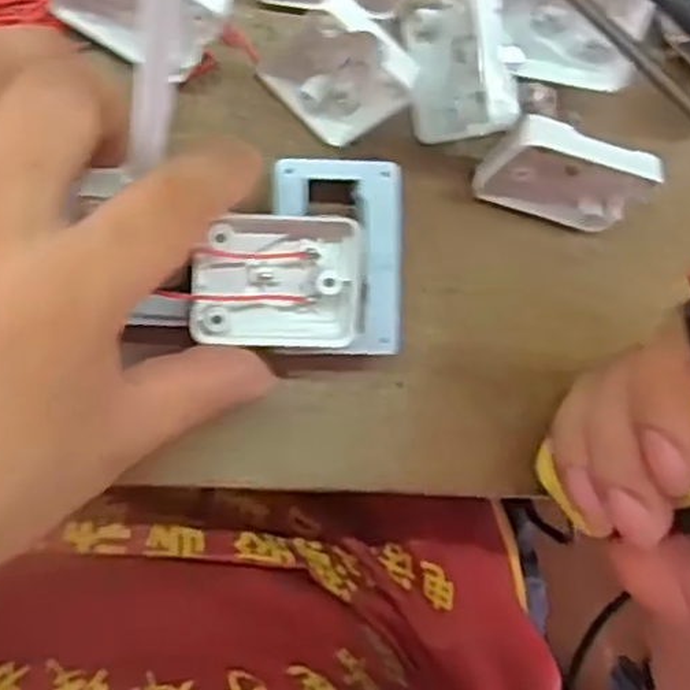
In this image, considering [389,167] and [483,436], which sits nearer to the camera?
[389,167]

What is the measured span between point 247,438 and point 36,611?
0.106 meters

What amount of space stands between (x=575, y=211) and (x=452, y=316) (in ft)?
0.180

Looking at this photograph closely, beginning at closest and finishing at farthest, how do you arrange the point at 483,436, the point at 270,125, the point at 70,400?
the point at 70,400
the point at 270,125
the point at 483,436

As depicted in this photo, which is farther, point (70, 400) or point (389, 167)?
point (389, 167)

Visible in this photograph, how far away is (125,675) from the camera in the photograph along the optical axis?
303 mm

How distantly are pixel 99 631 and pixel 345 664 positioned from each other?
93 mm

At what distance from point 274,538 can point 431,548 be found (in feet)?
0.241

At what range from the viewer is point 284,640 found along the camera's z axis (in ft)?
1.119

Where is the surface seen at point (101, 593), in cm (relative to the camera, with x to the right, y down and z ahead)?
(-8.8, 8.5, 32.6)

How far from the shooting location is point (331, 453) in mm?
290

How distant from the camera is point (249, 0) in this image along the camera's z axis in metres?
0.267

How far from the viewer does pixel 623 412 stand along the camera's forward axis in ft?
0.871

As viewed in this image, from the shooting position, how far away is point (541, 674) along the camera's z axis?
1.375 ft

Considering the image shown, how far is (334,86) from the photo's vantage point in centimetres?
27.0

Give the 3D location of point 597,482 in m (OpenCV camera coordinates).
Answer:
(0.070, 0.036, 0.274)

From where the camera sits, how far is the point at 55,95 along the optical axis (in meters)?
0.189

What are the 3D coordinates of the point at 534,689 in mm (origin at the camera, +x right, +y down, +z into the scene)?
(75, 137, 417)

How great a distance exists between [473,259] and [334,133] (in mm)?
65

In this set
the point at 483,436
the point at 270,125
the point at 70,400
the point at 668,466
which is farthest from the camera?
the point at 483,436

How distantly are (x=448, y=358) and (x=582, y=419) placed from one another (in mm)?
49

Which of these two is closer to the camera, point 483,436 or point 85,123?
point 85,123

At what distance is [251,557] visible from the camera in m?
0.356
